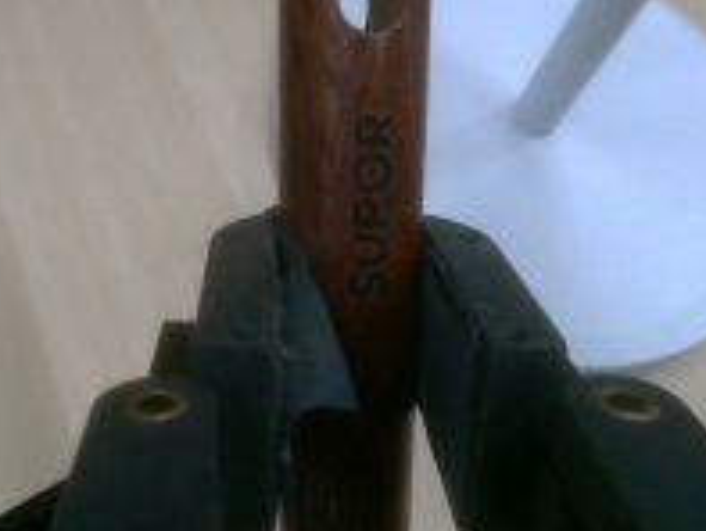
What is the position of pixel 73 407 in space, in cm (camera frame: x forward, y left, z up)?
(24.5, 9.0, -4.6)

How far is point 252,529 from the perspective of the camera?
0.078 metres

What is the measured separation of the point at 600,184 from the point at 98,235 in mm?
192

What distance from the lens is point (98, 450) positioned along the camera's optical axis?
2.45 inches

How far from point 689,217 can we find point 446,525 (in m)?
0.156

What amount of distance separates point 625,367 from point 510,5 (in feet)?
0.539

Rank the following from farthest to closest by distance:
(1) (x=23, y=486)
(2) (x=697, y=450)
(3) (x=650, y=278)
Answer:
1. (3) (x=650, y=278)
2. (1) (x=23, y=486)
3. (2) (x=697, y=450)

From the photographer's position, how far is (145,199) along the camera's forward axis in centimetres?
28.1

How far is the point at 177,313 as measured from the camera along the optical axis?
0.265 meters

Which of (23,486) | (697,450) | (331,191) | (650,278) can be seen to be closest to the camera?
(697,450)

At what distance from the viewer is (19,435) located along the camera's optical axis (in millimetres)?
237

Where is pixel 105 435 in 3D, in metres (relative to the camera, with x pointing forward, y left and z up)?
(0.064, 0.021, -0.014)

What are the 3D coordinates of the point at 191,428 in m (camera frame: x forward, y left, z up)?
(0.066, 0.014, -0.014)

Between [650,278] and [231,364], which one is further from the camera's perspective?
[650,278]

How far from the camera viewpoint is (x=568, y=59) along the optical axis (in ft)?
0.927

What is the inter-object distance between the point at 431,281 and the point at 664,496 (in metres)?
0.038

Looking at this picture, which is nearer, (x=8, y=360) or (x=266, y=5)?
(x=8, y=360)

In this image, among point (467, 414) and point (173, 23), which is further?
point (173, 23)

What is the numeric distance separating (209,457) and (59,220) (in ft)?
0.754

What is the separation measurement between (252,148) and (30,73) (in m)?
0.093

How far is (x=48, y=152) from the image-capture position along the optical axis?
0.280 meters

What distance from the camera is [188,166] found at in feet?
0.952

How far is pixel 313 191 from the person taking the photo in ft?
0.299
